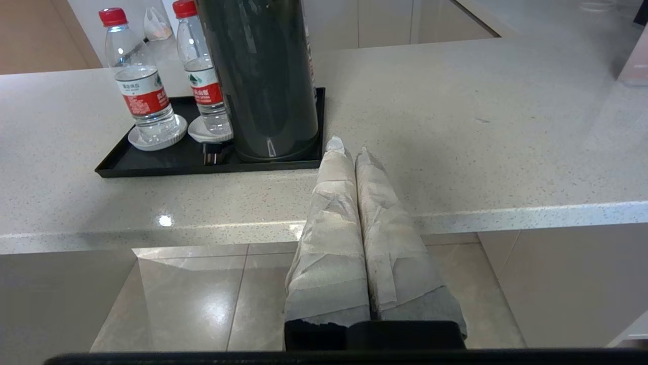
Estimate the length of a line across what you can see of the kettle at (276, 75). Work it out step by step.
True span ≈ 12.2 cm
Endpoints: (222, 89), (312, 66)
Span in the image = √((312 - 222)² + (89 - 66)²) = 93 px
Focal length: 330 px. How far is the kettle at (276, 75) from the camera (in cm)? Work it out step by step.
Depth = focal length · true span / span in the image = 330 · 12.2 / 93 = 43.3 cm
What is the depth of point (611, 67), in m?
0.63
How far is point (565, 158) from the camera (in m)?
0.45
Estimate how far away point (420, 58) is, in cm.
74.7
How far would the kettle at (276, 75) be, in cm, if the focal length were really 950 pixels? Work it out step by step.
Depth = focal length · true span / span in the image = 950 · 12.2 / 93 = 124.6 cm
